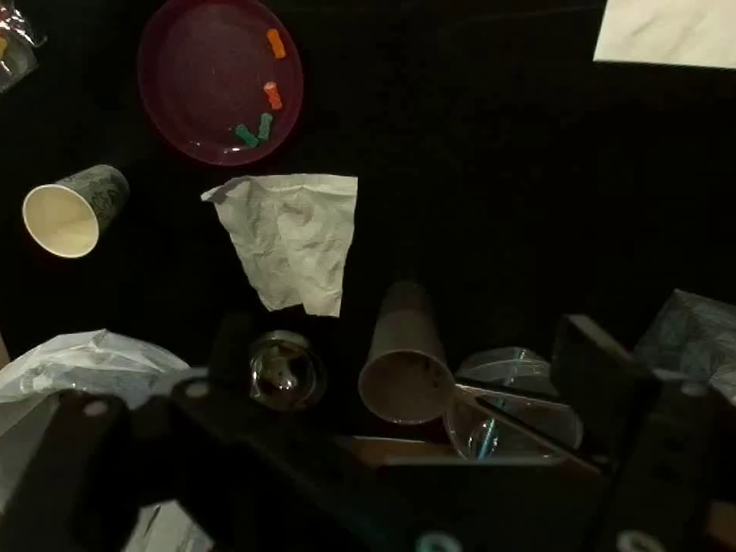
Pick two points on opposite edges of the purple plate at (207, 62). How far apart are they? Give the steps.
Real size ≈ 18.3 cm
Opposite edges: (139, 82), (302, 82)
Size in pixels = 302 - 139 = 163 px
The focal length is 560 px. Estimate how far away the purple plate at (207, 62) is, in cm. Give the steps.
Distance from the camera = focal length × real size / size in pixels = 560 × 18.3 / 163 = 62.9 cm
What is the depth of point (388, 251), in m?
0.69
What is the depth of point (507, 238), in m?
0.66
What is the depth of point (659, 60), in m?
0.54
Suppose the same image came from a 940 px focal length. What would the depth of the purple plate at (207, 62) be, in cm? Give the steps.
Distance from the camera = focal length × real size / size in pixels = 940 × 18.3 / 163 = 105.5 cm
